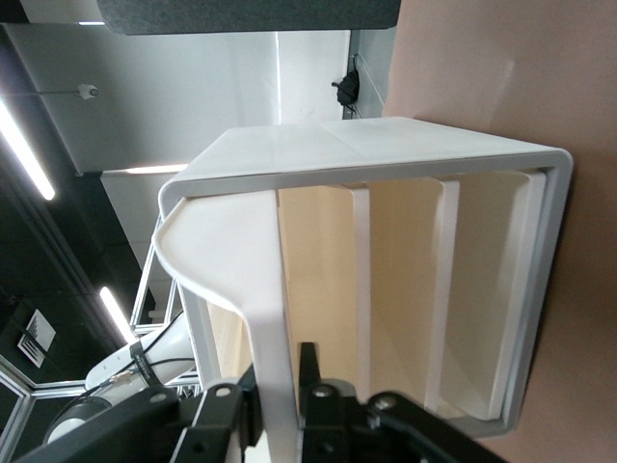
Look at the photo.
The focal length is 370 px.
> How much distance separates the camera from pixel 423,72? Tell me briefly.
About 529 mm from the camera.
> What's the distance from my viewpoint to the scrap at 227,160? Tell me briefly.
The camera can't see the scrap from here.
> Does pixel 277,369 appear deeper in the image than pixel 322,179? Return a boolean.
false
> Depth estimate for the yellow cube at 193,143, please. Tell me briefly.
I can't find the yellow cube in this picture.
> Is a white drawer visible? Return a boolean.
true
